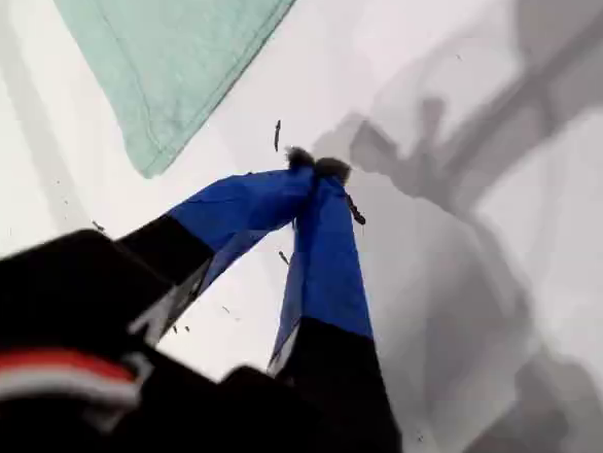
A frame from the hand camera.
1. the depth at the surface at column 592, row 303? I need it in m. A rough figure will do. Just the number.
0.16
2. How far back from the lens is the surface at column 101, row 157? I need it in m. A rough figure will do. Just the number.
0.33
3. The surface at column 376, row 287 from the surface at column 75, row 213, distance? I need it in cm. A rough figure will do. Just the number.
24
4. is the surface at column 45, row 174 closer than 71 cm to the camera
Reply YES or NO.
YES
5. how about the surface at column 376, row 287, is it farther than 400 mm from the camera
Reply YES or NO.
NO
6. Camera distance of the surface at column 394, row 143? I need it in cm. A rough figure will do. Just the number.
20
